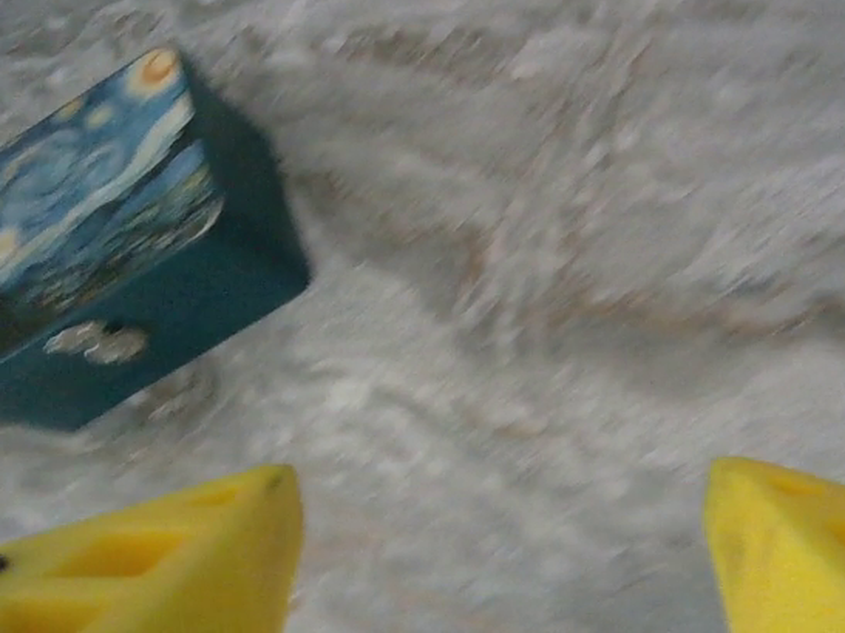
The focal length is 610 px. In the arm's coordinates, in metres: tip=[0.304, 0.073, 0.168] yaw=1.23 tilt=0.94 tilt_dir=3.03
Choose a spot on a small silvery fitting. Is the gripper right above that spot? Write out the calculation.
Small silvery fitting: at (96, 341)
Spot straight below the gripper: (626, 532)
Offset right in the image ~ -0.215 m
Offset up in the image ~ 0.080 m
Image right, in the arm's axes = (cos(yaw), sin(yaw)) = (cos(1.23), sin(1.23)) = (0.334, 0.942)
Image up, in the arm's axes = (-sin(yaw), cos(yaw)) = (-0.942, 0.334)
Move = offset right * image right + offset up * image up = -0.215 * (0.334, 0.942) + 0.080 * (-0.942, 0.334) = (-0.147, -0.176) m
Goal = tip + move = (0.304, 0.073) + (-0.147, -0.176) = (0.157, -0.103) m
Distance to move = sqrt((-0.147)**2 + (-0.176)**2) = 0.229 m
Lined up (within 0.02 m)? 0.229 >= 0.02, so no
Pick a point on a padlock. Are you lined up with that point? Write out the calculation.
Padlock: at (110, 240)
Spot straight below the gripper: (626, 532)
Offset right in the image ~ -0.198 m
Offset up in the image ~ 0.118 m
Image right, in the arm's axes = (cos(yaw), sin(yaw)) = (cos(1.23), sin(1.23)) = (0.334, 0.942)
Image up, in the arm's axes = (-sin(yaw), cos(yaw)) = (-0.942, 0.334)
Move = offset right * image right + offset up * image up = -0.198 * (0.334, 0.942) + 0.118 * (-0.942, 0.334) = (-0.177, -0.147) m
Goal = tip + move = (0.304, 0.073) + (-0.177, -0.147) = (0.127, -0.074) m
Distance to move = sqrt((-0.177)**2 + (-0.147)**2) = 0.230 m
Lined up (within 0.02 m)? 0.230 >= 0.02, so no
